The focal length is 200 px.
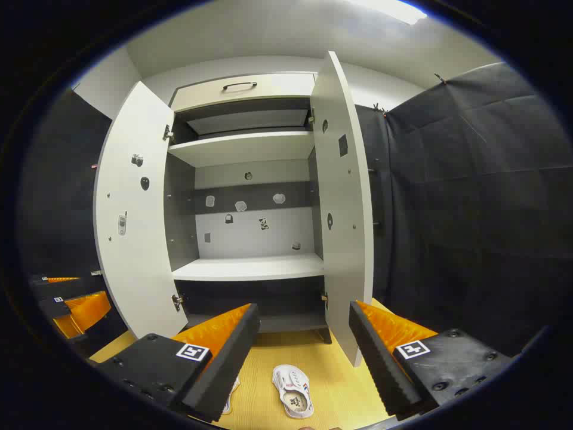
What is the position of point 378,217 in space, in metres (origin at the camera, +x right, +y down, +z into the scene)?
(0.553, 0.016, 1.050)

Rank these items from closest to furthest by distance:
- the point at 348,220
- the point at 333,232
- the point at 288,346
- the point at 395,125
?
the point at 348,220, the point at 333,232, the point at 288,346, the point at 395,125

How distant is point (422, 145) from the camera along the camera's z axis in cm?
81.2

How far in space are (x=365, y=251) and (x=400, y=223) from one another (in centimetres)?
96.5

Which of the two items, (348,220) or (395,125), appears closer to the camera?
(348,220)

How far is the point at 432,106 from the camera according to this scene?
26.13 inches

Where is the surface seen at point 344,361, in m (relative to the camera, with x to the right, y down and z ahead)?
(0.164, 0.503, 0.387)

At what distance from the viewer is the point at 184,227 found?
2.079 ft

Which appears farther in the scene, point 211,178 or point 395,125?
point 395,125

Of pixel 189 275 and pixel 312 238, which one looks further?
pixel 312 238

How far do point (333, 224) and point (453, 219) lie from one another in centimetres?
75.6

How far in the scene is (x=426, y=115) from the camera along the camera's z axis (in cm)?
73.0

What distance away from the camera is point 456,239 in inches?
25.03

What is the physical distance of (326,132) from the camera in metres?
0.400

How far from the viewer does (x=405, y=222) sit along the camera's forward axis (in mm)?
978

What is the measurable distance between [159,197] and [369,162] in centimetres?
111.5

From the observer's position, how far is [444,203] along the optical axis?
714 mm

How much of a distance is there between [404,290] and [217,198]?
1.198m

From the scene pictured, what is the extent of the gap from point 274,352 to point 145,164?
745 mm

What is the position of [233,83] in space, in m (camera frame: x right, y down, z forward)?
(-0.209, -0.553, 0.524)

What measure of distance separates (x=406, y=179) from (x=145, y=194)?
1.246 meters

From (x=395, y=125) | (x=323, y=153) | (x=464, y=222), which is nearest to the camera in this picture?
(x=323, y=153)

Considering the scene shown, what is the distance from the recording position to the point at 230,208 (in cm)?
77.0
